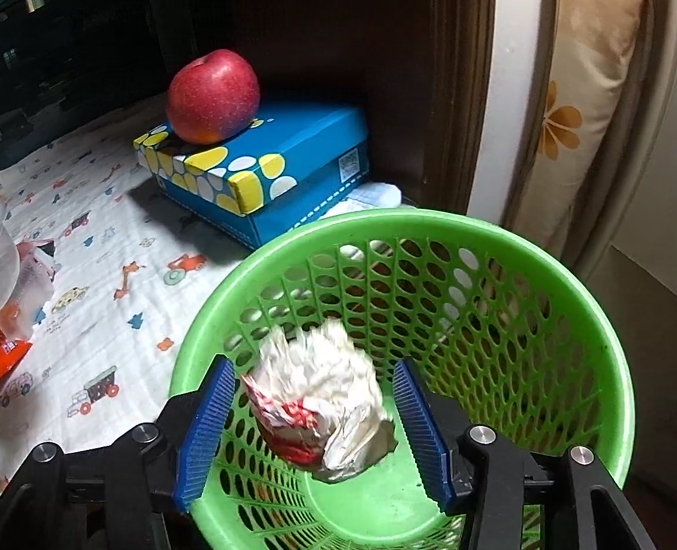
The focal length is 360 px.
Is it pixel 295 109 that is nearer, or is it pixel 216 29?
pixel 295 109

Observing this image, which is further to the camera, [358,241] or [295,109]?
[295,109]

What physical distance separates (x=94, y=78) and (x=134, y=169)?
1.349 ft

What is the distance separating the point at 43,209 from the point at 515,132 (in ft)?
2.65

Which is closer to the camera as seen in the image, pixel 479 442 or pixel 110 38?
pixel 479 442

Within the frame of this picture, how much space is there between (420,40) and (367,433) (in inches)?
11.02

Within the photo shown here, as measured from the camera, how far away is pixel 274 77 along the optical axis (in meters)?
0.39

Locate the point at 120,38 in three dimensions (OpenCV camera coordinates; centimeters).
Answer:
(-50.5, -56.4, 59.3)

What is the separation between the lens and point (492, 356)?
30.0cm

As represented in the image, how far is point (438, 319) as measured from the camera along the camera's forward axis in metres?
0.32

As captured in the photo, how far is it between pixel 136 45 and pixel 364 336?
33.36 inches

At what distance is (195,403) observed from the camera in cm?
8.7

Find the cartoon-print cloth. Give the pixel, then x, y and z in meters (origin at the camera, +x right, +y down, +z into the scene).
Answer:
[101,223], at (-0.305, -0.067, 0.388)

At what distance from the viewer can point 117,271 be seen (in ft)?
1.06

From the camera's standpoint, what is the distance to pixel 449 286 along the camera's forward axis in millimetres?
289

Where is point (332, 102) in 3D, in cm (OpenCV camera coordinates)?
(-0.4, -17.1, 32.9)

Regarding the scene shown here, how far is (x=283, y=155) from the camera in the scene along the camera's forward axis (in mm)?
268

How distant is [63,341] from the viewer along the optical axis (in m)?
0.27
